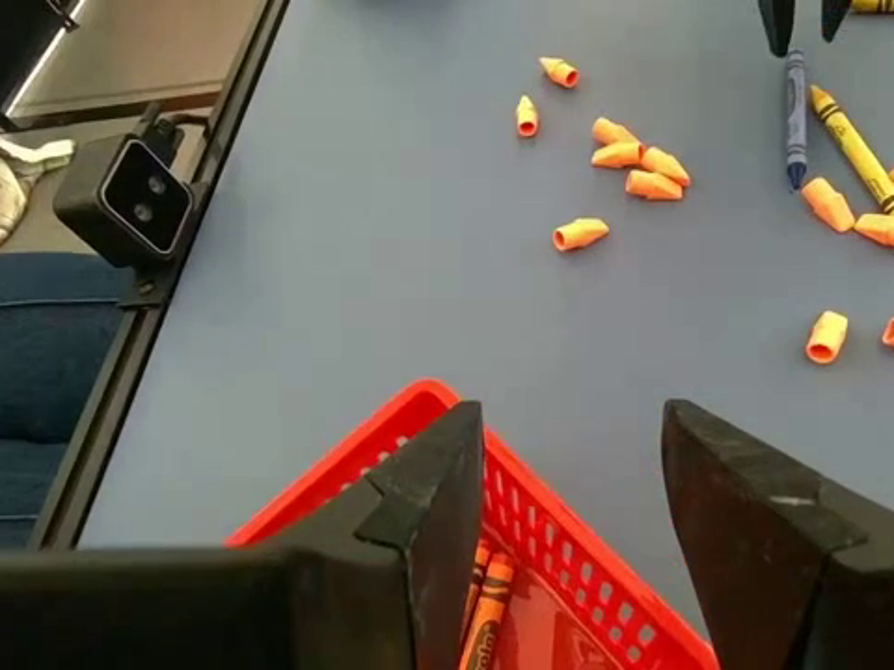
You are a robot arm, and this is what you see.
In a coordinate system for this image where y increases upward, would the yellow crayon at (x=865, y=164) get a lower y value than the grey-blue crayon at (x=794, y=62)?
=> Yes
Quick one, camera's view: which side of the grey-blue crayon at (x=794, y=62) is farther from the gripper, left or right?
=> Right
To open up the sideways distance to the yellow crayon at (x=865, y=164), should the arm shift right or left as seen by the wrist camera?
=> Left
